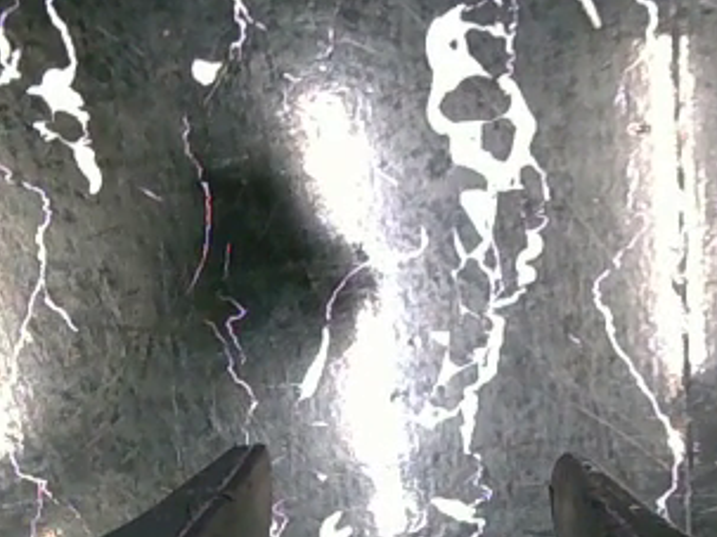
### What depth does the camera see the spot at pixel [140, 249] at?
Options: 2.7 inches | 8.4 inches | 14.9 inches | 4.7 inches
8.4 inches

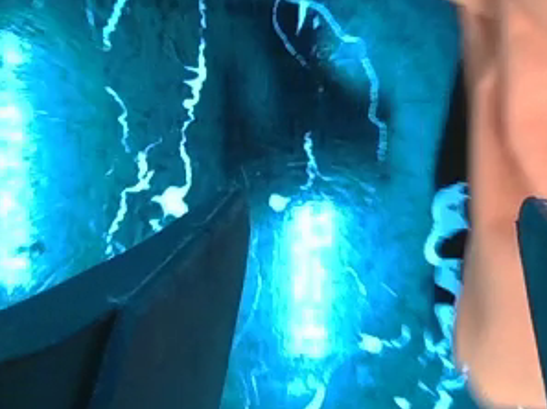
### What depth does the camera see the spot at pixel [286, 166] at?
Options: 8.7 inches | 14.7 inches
8.7 inches

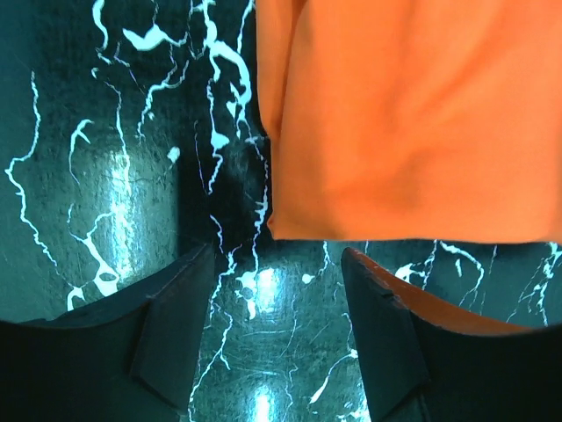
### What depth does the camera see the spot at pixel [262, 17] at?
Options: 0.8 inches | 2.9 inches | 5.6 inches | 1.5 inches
5.6 inches

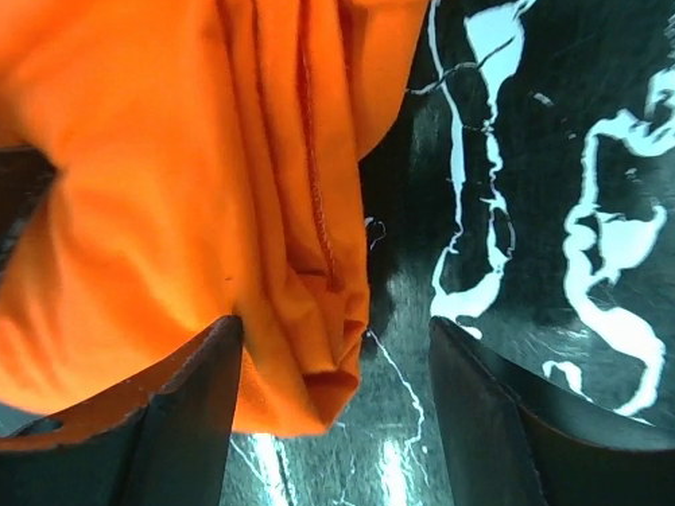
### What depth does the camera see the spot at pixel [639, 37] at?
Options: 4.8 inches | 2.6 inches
4.8 inches

